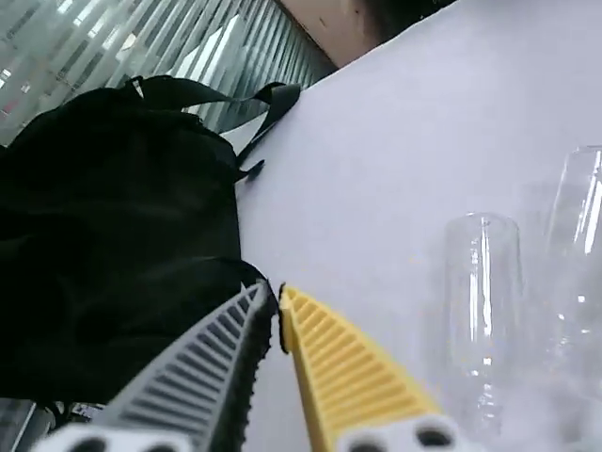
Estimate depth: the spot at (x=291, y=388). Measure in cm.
30.6 cm

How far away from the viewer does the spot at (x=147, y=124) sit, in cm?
43.0 cm

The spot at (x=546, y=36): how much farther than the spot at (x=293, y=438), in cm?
4.6 cm

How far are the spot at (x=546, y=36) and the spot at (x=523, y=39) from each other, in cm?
1.9 cm

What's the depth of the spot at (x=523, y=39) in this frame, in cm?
34.3 cm

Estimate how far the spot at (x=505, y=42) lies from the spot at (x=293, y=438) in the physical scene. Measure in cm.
34.9 cm

